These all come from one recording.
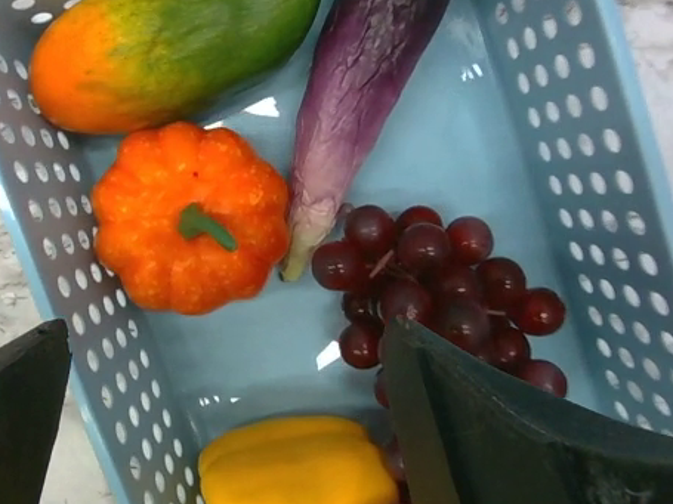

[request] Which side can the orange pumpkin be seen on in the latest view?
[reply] Left.
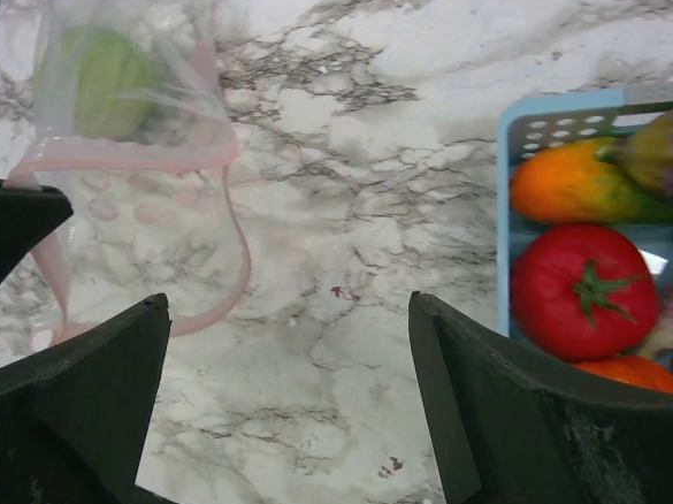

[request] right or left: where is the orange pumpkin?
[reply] Right.
